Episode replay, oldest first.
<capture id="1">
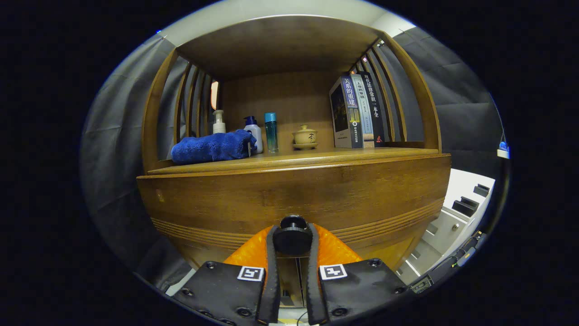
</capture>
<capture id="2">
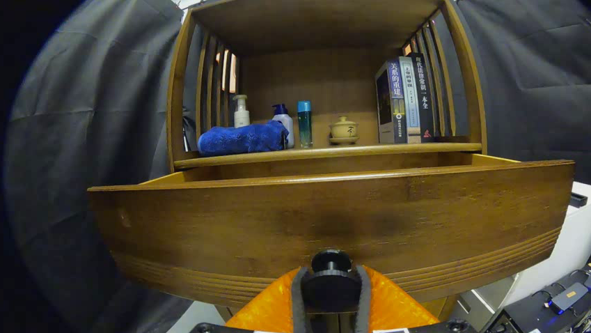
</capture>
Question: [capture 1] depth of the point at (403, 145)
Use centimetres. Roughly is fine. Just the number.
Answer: 26

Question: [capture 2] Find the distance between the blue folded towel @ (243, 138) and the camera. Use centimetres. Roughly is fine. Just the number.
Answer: 43

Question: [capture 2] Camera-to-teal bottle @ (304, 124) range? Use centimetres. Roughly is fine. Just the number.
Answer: 65

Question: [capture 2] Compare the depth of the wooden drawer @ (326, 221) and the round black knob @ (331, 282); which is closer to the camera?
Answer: round black knob

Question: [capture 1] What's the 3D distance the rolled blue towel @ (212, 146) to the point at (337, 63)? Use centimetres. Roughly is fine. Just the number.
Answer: 56

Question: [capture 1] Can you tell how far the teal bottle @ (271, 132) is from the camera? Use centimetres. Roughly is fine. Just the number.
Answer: 47

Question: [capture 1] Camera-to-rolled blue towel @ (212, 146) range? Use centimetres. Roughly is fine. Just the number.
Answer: 25

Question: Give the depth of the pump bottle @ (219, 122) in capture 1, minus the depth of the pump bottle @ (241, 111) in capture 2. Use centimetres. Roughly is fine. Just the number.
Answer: -19

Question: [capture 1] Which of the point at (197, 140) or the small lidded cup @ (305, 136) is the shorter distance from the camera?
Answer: point at (197, 140)

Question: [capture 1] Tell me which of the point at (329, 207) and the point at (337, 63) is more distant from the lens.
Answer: point at (337, 63)

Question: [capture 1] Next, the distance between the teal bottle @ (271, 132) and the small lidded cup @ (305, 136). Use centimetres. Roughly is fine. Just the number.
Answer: 11

